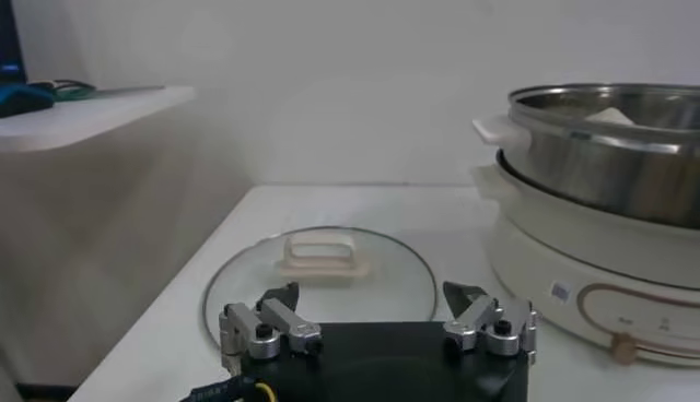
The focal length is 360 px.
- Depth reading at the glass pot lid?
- 0.432 m.
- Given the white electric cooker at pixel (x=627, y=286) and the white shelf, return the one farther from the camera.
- The white shelf is more distant.
